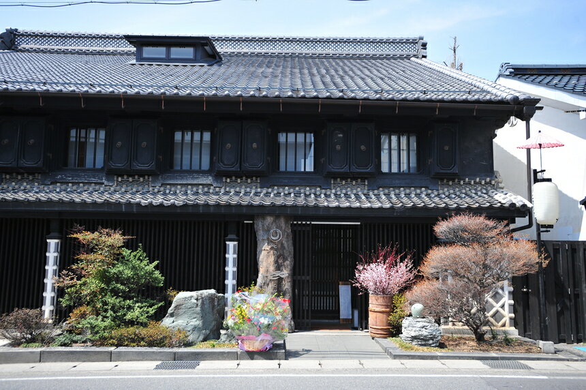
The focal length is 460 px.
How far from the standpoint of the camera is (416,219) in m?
11.9

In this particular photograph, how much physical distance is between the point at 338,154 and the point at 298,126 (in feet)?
4.80

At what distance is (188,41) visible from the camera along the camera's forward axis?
1762cm

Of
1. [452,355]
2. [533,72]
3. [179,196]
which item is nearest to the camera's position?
[452,355]

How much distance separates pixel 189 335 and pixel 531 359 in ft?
23.0

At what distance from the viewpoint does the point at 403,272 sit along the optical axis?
1075 cm

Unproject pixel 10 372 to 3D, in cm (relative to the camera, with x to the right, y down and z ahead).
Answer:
(-504, 316, 819)

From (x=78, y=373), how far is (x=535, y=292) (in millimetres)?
10044

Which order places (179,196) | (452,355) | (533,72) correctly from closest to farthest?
(452,355)
(179,196)
(533,72)

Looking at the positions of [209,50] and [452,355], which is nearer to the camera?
[452,355]

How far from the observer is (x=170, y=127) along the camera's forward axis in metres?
13.3

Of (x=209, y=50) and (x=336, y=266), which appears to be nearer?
(x=336, y=266)

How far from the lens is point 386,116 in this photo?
1320 centimetres

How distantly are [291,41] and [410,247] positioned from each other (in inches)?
489

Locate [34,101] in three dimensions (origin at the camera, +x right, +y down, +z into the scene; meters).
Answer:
(-6.87, -2.47, 12.20)

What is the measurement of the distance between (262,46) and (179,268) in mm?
12325

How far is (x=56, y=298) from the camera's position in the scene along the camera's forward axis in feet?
38.3

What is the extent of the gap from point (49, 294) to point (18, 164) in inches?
150

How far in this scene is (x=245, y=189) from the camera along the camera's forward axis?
497 inches

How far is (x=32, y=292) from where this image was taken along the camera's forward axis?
12.1 m

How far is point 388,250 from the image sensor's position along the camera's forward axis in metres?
12.1

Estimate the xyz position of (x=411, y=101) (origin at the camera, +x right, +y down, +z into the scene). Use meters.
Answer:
(3.16, -2.49, 12.21)
